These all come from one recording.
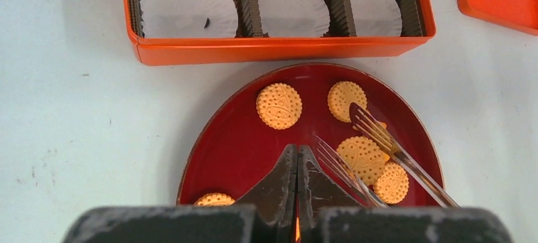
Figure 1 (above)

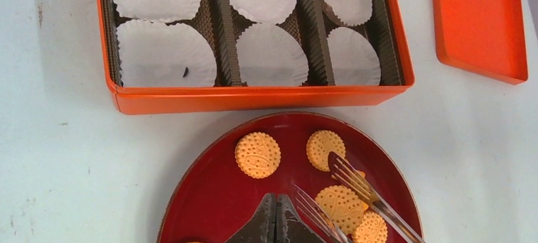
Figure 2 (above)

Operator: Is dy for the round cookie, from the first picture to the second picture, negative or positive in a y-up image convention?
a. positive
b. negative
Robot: b
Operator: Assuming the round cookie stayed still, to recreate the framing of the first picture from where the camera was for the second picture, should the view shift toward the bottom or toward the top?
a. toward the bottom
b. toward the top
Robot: a
